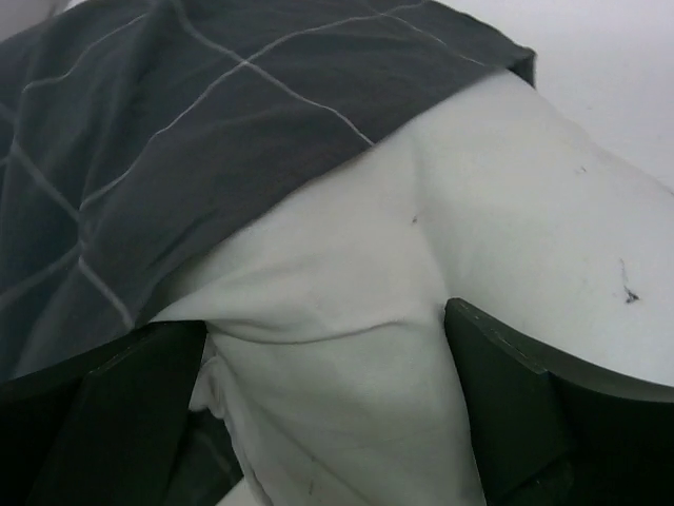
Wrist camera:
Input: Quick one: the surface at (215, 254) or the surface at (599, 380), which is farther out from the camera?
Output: surface at (215, 254)
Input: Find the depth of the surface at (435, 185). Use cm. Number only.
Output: 16.1
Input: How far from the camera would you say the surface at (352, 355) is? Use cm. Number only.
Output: 13.0
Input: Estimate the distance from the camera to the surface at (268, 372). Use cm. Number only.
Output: 13.4
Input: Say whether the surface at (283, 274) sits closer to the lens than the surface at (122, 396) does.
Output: No
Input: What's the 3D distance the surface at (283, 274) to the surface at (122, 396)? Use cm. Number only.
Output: 5.8
